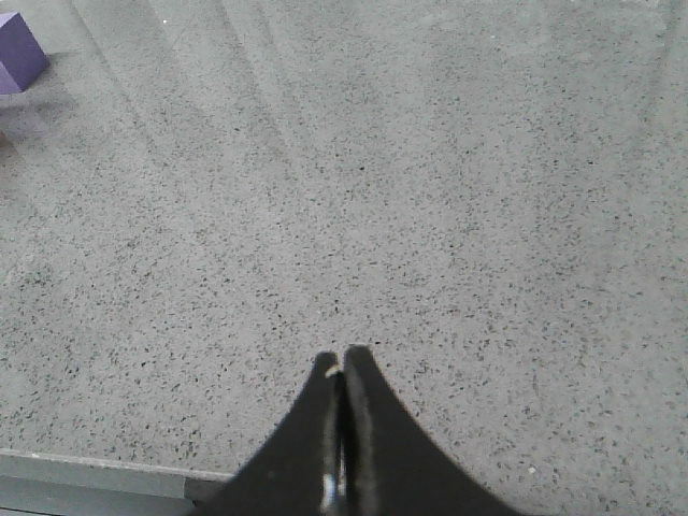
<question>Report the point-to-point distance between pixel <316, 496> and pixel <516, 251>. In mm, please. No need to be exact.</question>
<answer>261 millimeters</answer>
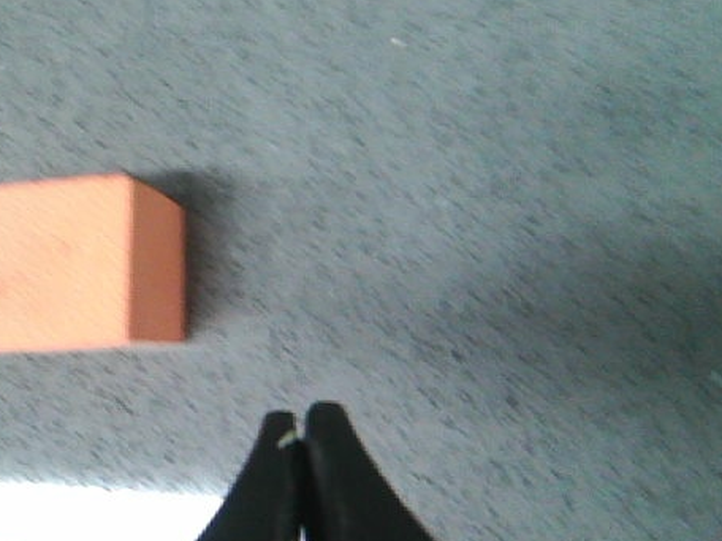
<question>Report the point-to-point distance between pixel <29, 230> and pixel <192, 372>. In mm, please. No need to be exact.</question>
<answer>89 millimeters</answer>
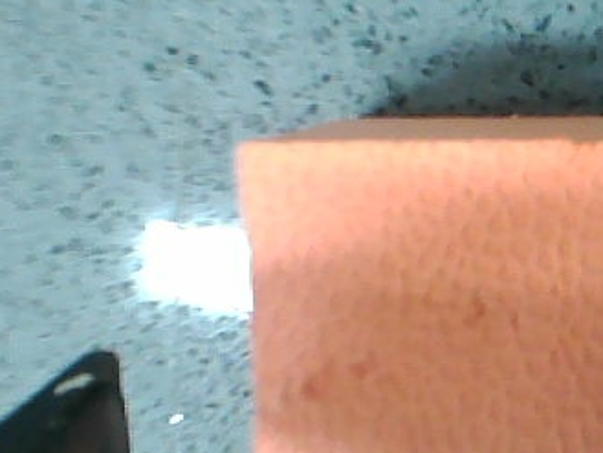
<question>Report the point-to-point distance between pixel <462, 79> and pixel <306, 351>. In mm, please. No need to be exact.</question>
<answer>74 millimeters</answer>
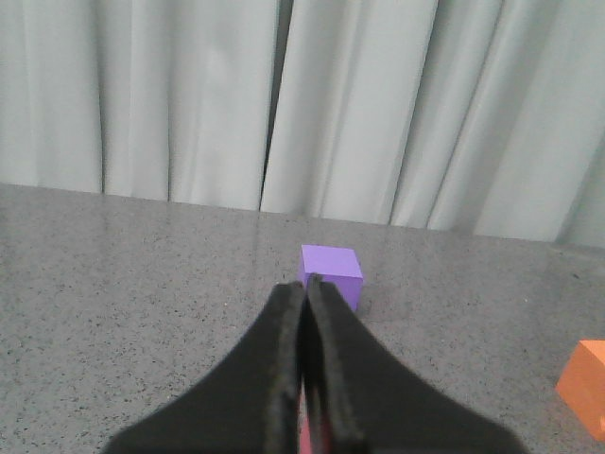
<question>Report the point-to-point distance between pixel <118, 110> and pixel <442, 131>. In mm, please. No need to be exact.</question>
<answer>481 millimeters</answer>
